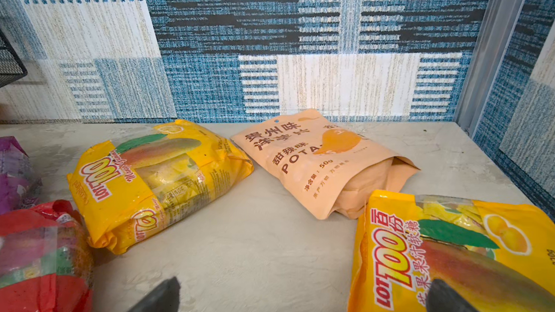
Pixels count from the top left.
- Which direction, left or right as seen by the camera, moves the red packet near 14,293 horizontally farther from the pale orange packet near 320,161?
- left
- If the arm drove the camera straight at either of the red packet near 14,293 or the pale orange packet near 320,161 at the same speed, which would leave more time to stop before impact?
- the pale orange packet
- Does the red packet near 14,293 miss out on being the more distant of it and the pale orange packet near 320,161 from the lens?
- yes
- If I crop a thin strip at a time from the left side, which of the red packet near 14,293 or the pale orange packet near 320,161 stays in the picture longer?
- the pale orange packet
